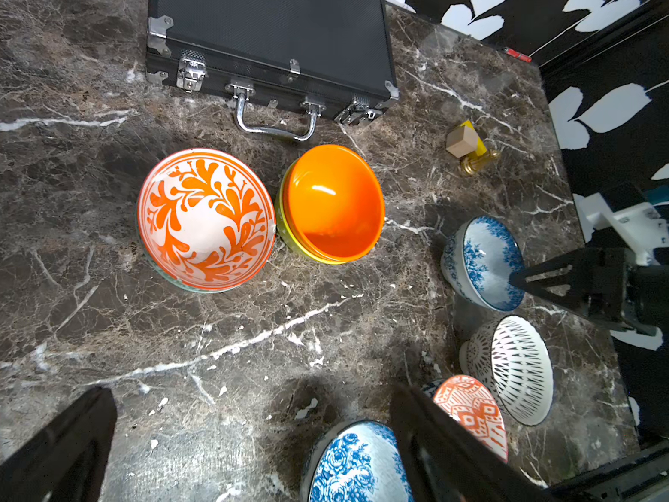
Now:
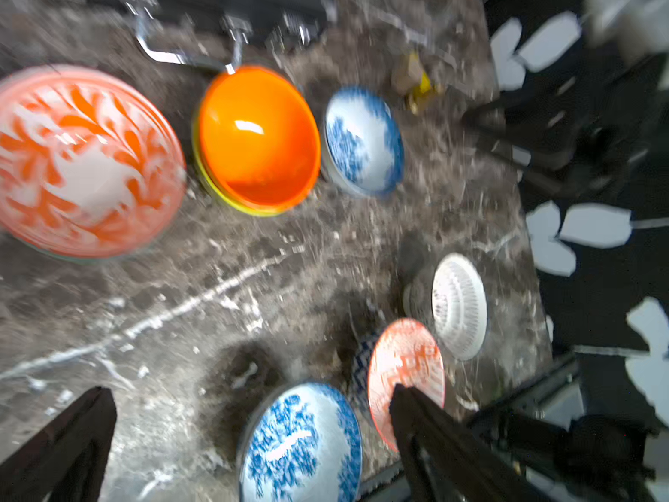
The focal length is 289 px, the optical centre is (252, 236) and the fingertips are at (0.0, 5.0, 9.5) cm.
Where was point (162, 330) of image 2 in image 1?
[239, 355]
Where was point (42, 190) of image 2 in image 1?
[167, 234]
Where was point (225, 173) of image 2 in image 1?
[302, 225]
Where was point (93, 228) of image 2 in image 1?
[200, 265]
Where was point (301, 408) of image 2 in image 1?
[358, 448]
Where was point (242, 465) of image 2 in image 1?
[304, 495]
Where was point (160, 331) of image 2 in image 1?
[238, 356]
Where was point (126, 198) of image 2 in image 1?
[224, 243]
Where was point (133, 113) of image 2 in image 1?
[237, 178]
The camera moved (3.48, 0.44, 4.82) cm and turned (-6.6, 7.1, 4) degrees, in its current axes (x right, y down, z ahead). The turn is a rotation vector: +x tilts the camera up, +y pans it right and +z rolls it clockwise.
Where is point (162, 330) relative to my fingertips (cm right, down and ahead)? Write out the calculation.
In image 1: (239, 355)
Lens distortion: small
Corrected for the turn = (239, 355) rotated by (6.6, -7.1, -4) degrees = (211, 321)
Disparity in x = 211 - 162 = 49 px
Pixels from centre = 211 - 252 = -41 px
Depth = (focal length * move right - pixels from centre * move ahead) / disparity = (289 * 3.48 - (-41) * 4.82) / 49 = (1005.72 - (-197.62)) / 49 = 1203.34 / 49 = 24.6 cm
Right of the camera: about -7.7 cm
Down from the camera: about 7.5 cm
From the fingertips = (right, down, depth) - fingertips = (-7.7, 7.5, 24.6) - (0.0, 5.0, 9.5) = (-7.7, 2.5, 15.1) cm
Is that point where the fingertips would close? no
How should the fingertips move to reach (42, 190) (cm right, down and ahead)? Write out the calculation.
In image 1: (167, 234)
Lens distortion: small
Corrected for the turn = (167, 234) rotated by (6.6, -7.1, -4) degrees = (125, 207)
Disparity in x = 125 - 42 = 83 px
Pixels from centre = 125 - 252 = -127 px
Depth = (focal length * move right - pixels from centre * move ahead) / disparity = (289 * 3.48 - (-127) * 4.82) / 83 = (1005.72 - (-612.14)) / 83 = 1617.86 / 83 = 19.5 cm
Right of the camera: about -14.2 cm
Down from the camera: about -2.9 cm
From the fingertips = (right, down, depth) - fingertips = (-14.2, -2.9, 19.5) - (0.0, 5.0, 9.5) = (-14.2, -7.9, 10.0) cm
Is that point where the fingertips would close? no
